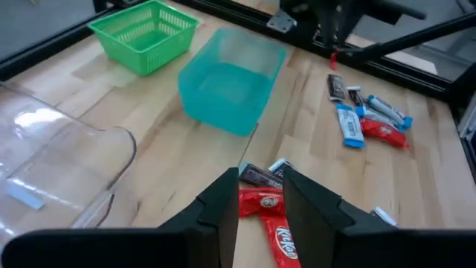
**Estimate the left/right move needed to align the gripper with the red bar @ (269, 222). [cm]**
Right: 2.3 centimetres.

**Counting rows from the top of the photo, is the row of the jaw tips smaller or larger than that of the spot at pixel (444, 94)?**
Larger.

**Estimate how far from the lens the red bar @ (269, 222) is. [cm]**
27.3 centimetres.

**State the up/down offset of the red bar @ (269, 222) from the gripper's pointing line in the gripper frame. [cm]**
Down: 13.0 centimetres.

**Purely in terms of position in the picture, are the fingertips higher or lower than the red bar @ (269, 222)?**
Higher.

